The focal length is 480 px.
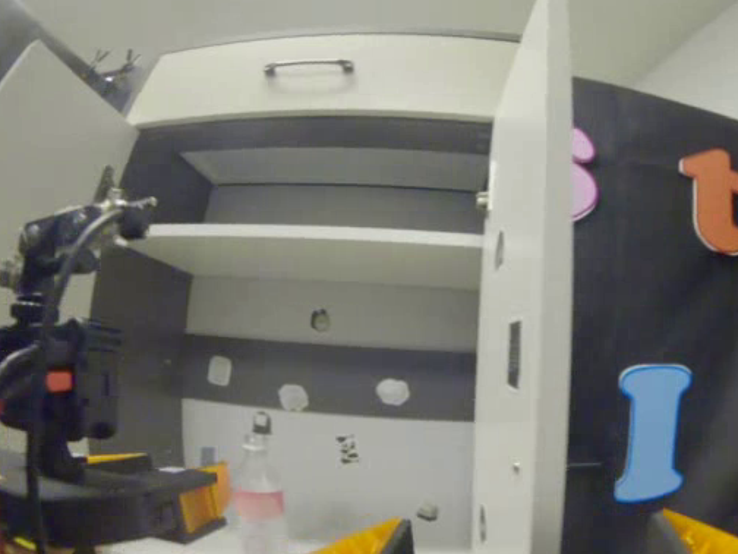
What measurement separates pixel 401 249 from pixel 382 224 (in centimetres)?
25.3

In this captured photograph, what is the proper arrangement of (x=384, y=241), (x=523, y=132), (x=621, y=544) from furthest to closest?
1. (x=621, y=544)
2. (x=384, y=241)
3. (x=523, y=132)

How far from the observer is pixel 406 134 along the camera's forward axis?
0.558 meters

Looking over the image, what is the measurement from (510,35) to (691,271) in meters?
0.590

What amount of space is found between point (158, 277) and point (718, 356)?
0.992 metres

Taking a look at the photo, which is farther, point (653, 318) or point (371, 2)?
point (371, 2)

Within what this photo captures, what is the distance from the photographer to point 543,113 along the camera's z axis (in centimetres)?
23.3

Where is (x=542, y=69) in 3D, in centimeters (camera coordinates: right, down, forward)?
(9.3, -14.6, 24.7)

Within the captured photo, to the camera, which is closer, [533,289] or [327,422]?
[533,289]

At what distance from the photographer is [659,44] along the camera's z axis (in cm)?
146.6

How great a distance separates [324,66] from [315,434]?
61.1 cm

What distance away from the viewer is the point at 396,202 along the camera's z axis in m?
0.763

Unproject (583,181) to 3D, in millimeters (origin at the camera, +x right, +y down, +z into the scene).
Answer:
(389, -215, 799)

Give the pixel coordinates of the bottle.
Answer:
(258, 493)

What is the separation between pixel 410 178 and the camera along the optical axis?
71.4 cm

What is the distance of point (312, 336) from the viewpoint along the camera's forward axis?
76.3 centimetres

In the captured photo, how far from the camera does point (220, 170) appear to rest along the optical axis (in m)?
0.740

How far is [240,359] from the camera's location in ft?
2.493
